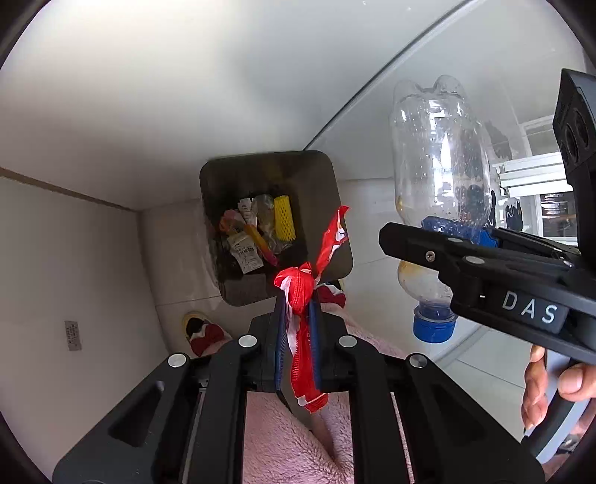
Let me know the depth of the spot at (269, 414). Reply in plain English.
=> Depth: 27.0 centimetres.
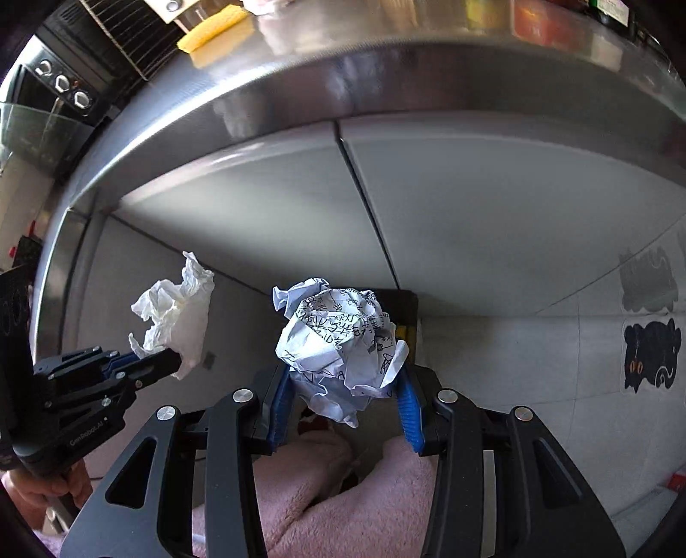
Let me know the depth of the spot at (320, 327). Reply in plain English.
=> Depth: 9.4 centimetres.
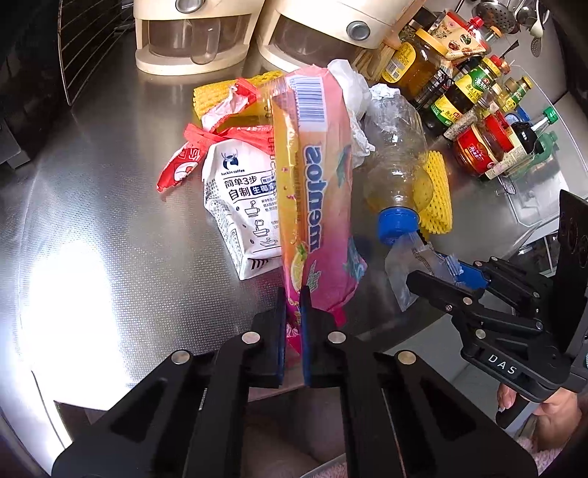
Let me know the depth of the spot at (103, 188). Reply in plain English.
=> Depth: 11.7 centimetres.
